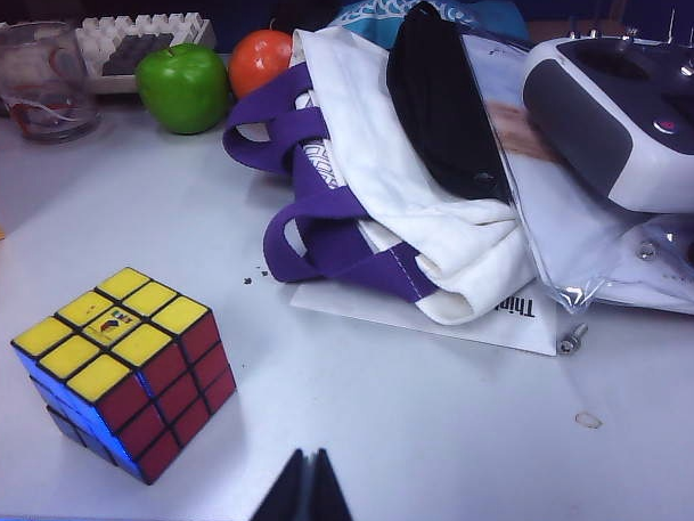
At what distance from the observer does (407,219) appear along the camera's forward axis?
28.3 cm

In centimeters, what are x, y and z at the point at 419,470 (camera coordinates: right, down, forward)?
(3.1, 8.9, 22.0)

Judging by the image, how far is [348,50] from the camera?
0.415 m

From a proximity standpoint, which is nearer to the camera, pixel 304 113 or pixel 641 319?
pixel 641 319

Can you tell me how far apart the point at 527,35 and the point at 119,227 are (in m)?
0.447

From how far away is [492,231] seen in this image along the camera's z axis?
0.282m

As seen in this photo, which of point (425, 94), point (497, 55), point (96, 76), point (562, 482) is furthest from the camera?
point (96, 76)

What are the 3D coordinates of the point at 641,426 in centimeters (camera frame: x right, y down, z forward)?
(13.2, 7.4, 23.1)

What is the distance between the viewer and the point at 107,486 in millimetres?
222

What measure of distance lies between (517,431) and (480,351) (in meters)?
0.048

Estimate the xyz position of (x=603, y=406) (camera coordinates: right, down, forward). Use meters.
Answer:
(0.119, 0.068, 0.240)

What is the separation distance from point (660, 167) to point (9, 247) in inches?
15.76

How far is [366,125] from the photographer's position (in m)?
0.353

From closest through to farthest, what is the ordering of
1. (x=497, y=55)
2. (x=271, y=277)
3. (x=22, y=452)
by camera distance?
(x=22, y=452), (x=271, y=277), (x=497, y=55)

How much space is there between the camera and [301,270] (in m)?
0.299

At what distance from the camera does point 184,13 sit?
0.652 metres

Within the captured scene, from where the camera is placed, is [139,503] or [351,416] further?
[351,416]

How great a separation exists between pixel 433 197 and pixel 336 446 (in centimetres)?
16.1

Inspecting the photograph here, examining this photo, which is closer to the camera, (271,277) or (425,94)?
(271,277)

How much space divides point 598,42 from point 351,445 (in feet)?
0.956

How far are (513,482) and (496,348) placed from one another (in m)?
0.073

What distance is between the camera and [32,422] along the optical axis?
0.815 ft

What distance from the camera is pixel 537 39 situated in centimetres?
59.2
